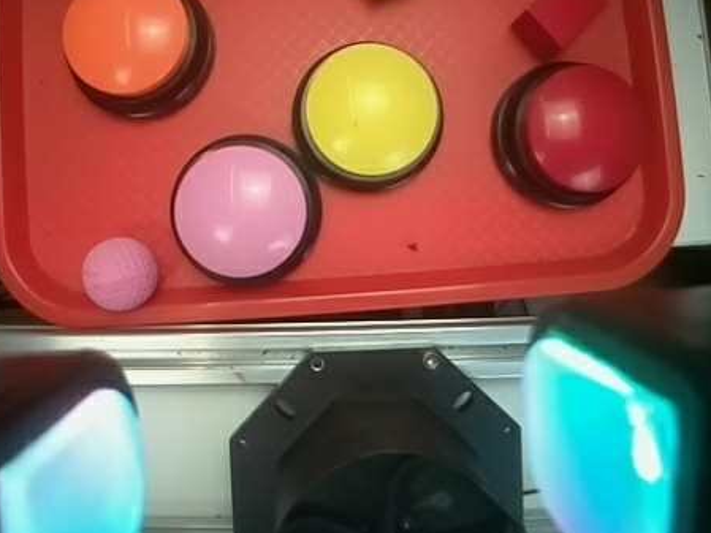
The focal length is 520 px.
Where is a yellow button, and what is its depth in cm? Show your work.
Location: (369, 111)
Edges: (293, 116), (442, 116)
Apparent size = 442 − 293 = 149 px
Physical size ≈ 8.1 cm
Distance from the camera = focal length × physical size ÷ apparent size = 520 × 8.1 ÷ 149 = 28.3 cm
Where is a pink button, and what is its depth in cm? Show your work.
Location: (241, 207)
Edges: (245, 136), (245, 285)
Apparent size = 285 − 136 = 149 px
Physical size ≈ 8.1 cm
Distance from the camera = focal length × physical size ÷ apparent size = 520 × 8.1 ÷ 149 = 28.3 cm
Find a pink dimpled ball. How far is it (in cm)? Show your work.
Location: (121, 275)
Edges: (81, 274), (157, 274)
Apparent size = 157 − 81 = 76 px
Physical size ≈ 4.0 cm
Distance from the camera = focal length × physical size ÷ apparent size = 520 × 4.0 ÷ 76 = 27.4 cm
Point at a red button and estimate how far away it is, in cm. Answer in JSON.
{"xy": [585, 124], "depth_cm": 27.9}
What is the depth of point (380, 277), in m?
0.306
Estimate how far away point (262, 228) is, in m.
0.276
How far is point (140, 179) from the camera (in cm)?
30.5
